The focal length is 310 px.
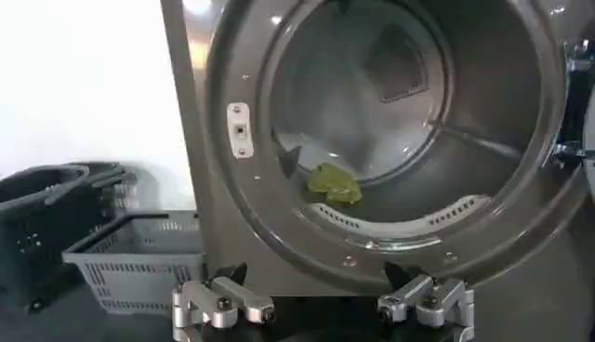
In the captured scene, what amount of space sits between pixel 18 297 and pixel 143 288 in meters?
0.016

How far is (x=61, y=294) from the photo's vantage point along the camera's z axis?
38 mm

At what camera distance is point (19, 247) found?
34 millimetres

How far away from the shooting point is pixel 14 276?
34mm

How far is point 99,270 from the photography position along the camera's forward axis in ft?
0.106

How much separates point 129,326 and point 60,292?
0.044ft

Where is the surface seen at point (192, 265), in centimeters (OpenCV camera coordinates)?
(-1.1, 0.9, 3.1)

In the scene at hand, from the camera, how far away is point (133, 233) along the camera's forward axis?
42 mm

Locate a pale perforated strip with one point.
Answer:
(402, 229)

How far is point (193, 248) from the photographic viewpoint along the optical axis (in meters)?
0.042

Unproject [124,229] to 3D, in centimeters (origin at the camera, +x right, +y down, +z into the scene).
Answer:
(-2.3, 0.7, 4.0)

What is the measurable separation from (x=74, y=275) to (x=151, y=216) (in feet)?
0.039

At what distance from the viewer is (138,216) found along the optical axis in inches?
1.66

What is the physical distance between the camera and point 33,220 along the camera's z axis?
0.035m
